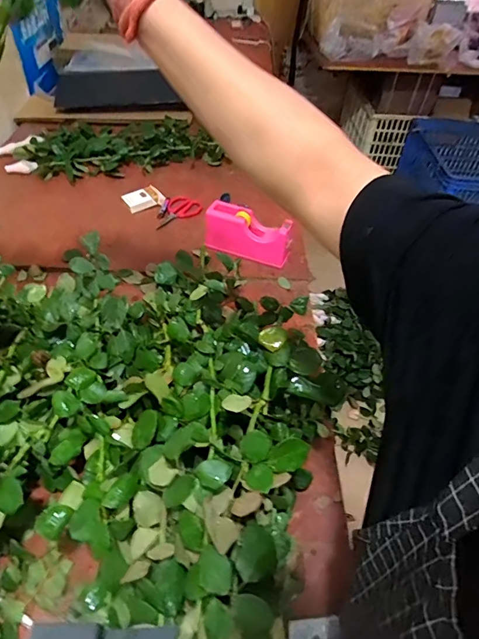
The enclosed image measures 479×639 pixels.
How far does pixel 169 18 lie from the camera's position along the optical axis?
35.2 centimetres

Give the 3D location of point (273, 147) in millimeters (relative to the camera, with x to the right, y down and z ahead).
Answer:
(29, -149, 363)

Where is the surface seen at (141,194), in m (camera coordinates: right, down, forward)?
(-0.269, -0.342, 1.145)

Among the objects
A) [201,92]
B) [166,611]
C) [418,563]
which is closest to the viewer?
[418,563]

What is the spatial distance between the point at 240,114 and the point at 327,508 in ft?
1.747

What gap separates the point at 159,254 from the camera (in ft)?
3.672

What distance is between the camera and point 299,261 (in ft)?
3.115

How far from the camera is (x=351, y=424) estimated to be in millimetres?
1764

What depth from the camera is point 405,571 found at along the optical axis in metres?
0.282

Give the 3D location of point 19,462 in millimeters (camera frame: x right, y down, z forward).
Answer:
(-289, 188, 550)

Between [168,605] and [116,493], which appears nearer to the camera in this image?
[168,605]

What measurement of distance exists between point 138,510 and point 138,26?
478 millimetres

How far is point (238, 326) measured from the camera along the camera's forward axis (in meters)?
0.593

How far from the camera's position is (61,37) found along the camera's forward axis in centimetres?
204.0

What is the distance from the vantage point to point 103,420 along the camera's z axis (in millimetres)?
542

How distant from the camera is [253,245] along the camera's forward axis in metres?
0.991

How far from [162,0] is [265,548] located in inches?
18.98

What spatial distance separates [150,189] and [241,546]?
99.9 centimetres

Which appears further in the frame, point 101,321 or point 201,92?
point 101,321

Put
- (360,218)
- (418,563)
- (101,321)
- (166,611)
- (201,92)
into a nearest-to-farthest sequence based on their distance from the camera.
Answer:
(418,563)
(360,218)
(201,92)
(166,611)
(101,321)

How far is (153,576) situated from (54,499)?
25.1 centimetres

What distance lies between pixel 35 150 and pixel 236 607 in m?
1.400

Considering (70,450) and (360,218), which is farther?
(70,450)
